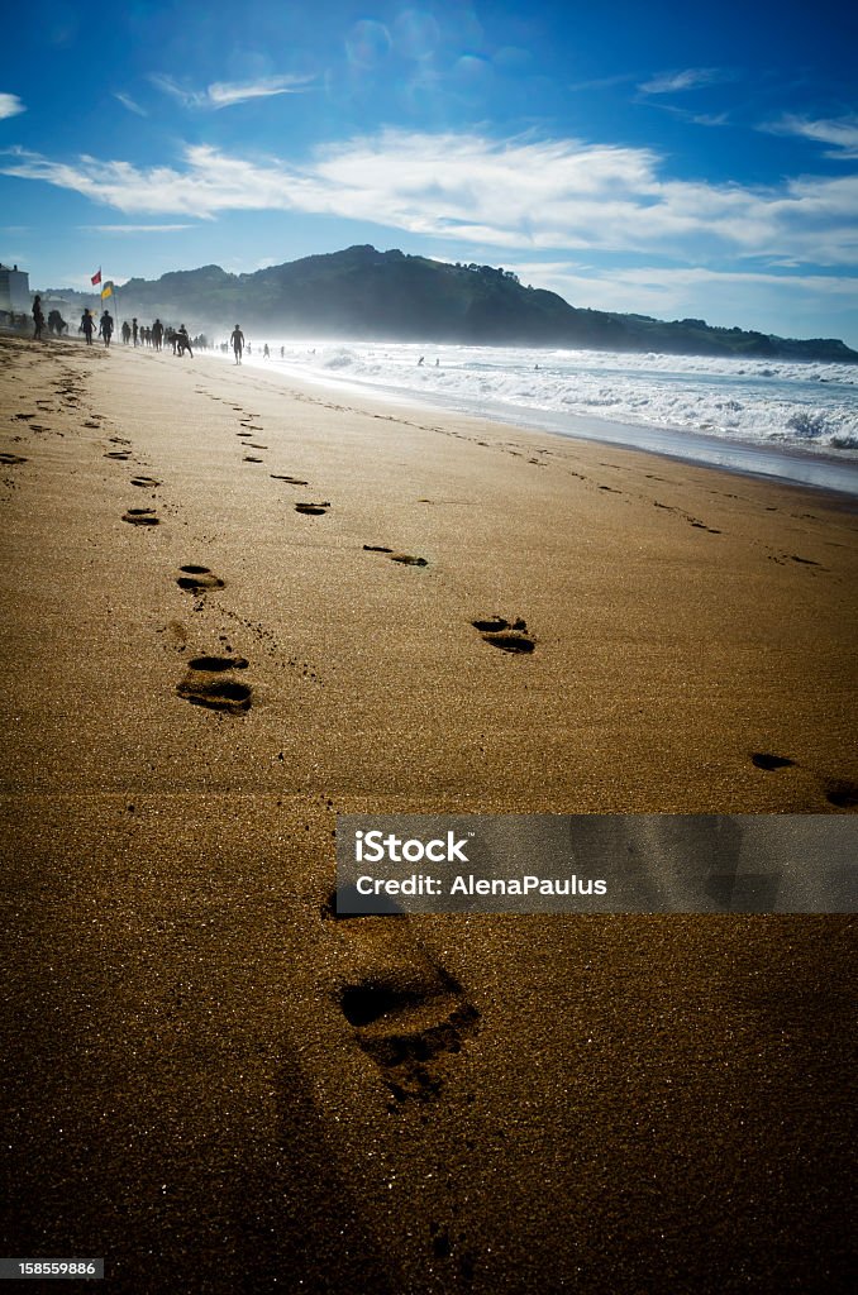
I'm curious how wide the footprint in sand at [406, 1011] is.
1: 199 millimeters
2: 54 millimeters
3: 103 millimeters
-> 3
